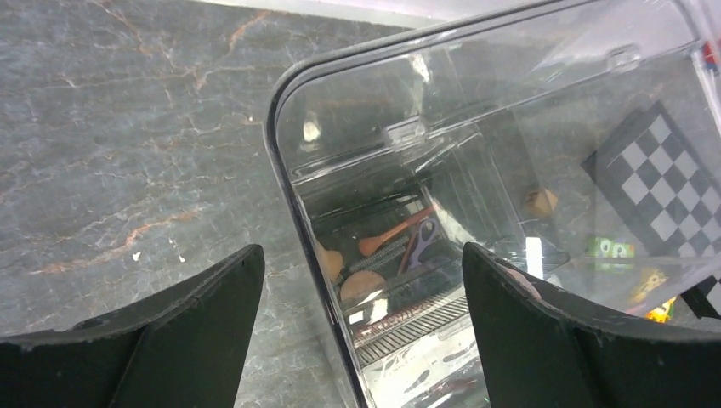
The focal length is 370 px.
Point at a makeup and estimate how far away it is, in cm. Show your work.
Position in the image: (364, 285)
Endpoints: (352, 275), (367, 298)
Size in the image = sqrt((367 - 352)**2 + (298 - 275)**2) = 27 px
Real size ~ 3.1 cm
Depth = focal length * real size / size in the image = 370 * 3.1 / 27 = 42.5 cm
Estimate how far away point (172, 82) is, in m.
0.441
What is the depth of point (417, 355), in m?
0.393
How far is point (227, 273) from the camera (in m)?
0.109
